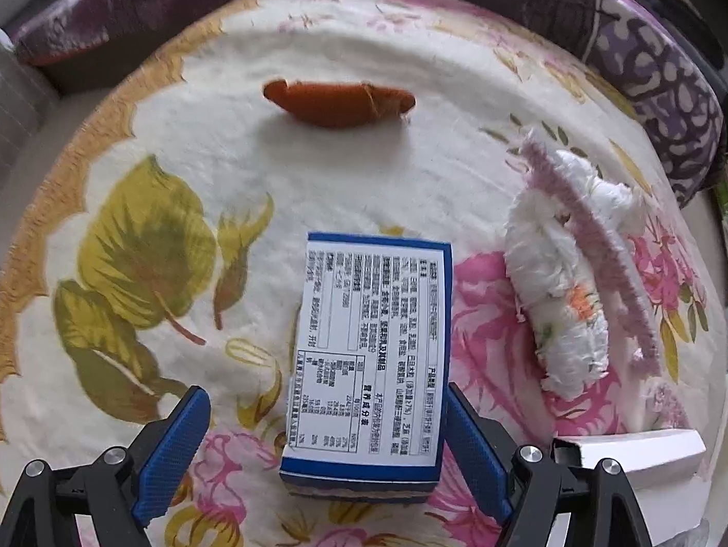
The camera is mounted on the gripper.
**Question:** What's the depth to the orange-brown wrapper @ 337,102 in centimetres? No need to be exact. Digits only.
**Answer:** 14

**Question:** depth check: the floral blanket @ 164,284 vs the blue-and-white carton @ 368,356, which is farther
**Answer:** floral blanket

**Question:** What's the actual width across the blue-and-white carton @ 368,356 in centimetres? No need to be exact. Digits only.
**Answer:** 5

